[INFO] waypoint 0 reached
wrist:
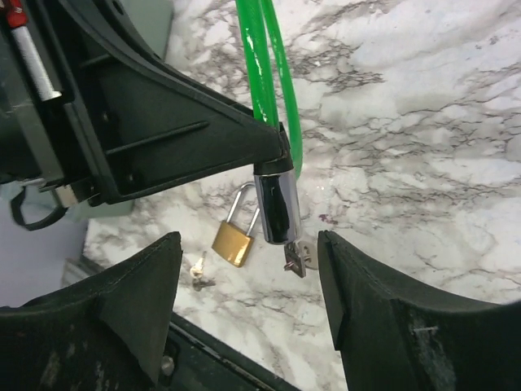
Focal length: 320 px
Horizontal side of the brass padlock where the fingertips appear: right
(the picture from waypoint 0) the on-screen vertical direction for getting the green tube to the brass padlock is down
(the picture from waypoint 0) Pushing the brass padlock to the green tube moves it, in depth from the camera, closer
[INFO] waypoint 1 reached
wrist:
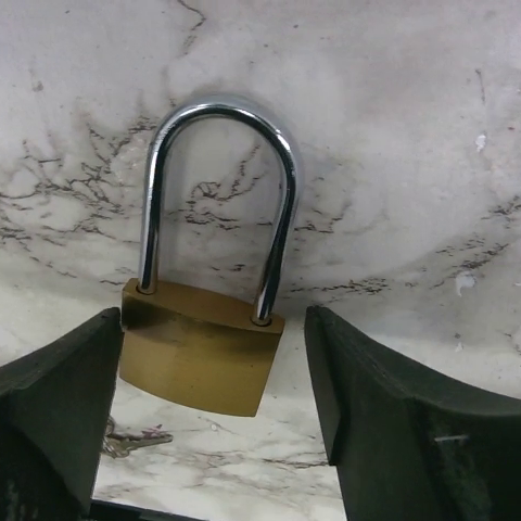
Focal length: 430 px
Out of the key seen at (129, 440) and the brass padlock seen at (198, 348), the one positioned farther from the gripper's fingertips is the key.
